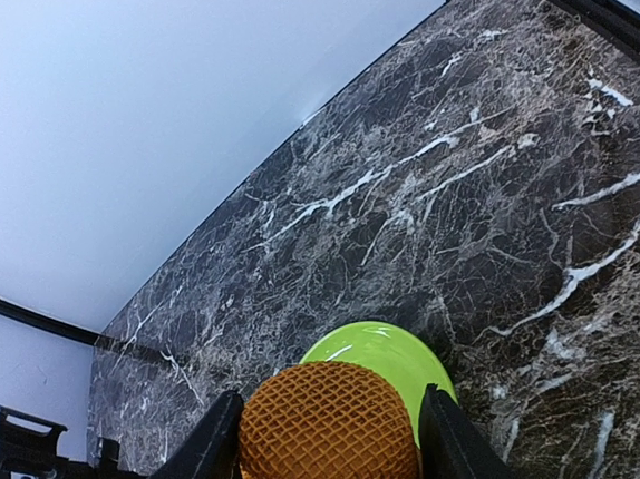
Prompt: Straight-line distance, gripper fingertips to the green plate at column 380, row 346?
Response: about 16.1 centimetres

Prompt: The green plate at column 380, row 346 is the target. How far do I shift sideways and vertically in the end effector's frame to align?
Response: right 3.2 centimetres, down 9.9 centimetres

